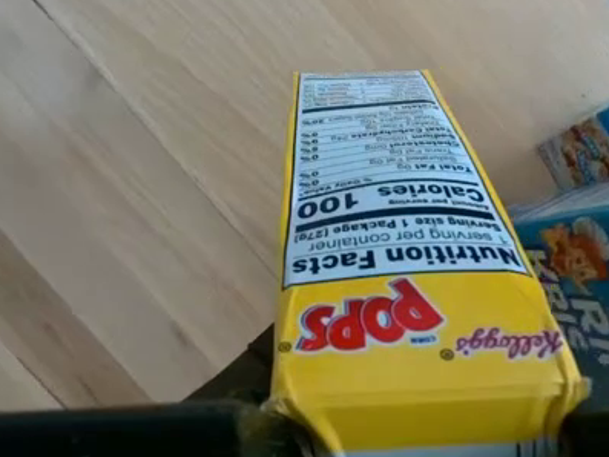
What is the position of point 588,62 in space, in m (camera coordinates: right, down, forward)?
(0.126, -0.074, 0.208)

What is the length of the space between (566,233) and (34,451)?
104mm

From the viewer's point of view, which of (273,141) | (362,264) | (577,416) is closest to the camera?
(577,416)

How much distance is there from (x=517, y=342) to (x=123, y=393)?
32.3 cm

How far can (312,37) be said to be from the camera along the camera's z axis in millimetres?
202

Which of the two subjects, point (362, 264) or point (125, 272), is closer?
point (362, 264)

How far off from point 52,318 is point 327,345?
0.320 meters

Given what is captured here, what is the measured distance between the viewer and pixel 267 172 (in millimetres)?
199

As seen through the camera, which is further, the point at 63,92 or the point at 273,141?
the point at 63,92

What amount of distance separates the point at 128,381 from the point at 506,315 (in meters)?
0.318

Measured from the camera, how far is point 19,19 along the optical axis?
346 mm

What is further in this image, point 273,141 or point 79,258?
point 79,258

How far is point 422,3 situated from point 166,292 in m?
0.238

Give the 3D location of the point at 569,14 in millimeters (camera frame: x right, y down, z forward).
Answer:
(118, -96, 209)

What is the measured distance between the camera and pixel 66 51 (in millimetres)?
346

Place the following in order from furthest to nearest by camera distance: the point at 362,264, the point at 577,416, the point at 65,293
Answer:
the point at 65,293 → the point at 362,264 → the point at 577,416

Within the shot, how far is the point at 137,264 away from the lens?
1.116 feet

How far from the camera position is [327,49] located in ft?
0.663

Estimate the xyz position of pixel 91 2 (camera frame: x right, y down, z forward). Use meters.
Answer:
(-0.082, -0.088, 0.199)

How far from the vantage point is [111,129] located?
0.345 metres

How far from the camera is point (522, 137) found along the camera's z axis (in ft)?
0.672

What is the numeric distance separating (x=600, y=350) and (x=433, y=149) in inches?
2.46

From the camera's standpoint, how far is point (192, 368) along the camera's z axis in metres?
0.338
